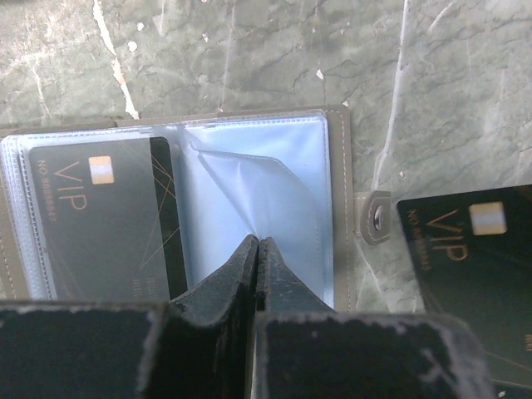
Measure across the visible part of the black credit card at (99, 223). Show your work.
Actual span ≈ 5.7 cm
Endpoints: (42, 228), (177, 217)
Span in the image = √((177 - 42)² + (228 - 217)²) = 135 px
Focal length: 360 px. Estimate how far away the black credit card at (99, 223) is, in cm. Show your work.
Depth = focal length × actual span / span in the image = 360 × 5.7 / 135 = 15.2 cm
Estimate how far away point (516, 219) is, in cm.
10.7
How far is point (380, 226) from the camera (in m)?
0.179
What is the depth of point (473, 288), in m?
0.124
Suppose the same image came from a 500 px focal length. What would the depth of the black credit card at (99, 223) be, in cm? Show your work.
Depth = focal length × actual span / span in the image = 500 × 5.7 / 135 = 21.1 cm
